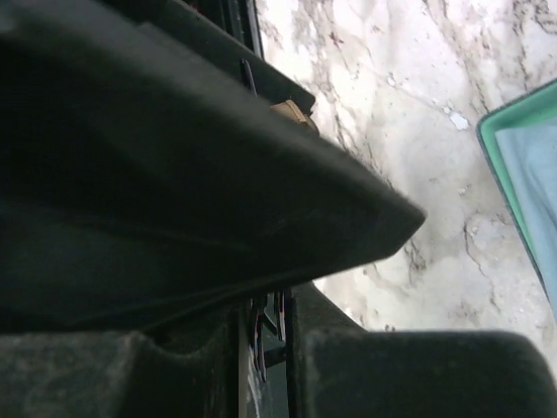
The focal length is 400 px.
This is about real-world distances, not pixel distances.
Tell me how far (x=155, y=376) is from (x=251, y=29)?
1.162ft

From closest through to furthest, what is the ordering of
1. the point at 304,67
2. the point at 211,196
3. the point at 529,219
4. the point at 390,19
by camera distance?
the point at 211,196 < the point at 529,219 < the point at 390,19 < the point at 304,67

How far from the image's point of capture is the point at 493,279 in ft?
0.736

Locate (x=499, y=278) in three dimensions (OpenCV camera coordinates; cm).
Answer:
(12.7, 4.0, 22.2)

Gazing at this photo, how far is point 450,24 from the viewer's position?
0.747 ft

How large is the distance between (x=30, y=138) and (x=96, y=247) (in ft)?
0.064

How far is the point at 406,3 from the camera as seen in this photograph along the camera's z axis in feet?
0.804

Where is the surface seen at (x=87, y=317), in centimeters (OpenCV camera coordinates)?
(-3.4, 1.9, 7.0)

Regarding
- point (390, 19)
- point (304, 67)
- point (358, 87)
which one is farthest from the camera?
point (304, 67)

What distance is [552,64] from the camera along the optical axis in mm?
194

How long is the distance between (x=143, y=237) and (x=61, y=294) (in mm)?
17

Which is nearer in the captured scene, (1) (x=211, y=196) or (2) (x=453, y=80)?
(1) (x=211, y=196)

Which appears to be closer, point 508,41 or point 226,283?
point 226,283

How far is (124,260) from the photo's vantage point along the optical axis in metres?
0.066

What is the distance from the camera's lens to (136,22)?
0.433ft

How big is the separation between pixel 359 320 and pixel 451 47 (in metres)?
0.196

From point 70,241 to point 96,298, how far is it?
1.2cm

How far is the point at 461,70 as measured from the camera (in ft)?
0.741

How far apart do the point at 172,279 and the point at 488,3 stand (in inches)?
9.12

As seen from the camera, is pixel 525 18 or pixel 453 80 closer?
pixel 525 18

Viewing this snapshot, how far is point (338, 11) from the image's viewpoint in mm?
283

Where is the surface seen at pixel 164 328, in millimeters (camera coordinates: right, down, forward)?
(-22, 23, 76)

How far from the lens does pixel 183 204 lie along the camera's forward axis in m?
0.062
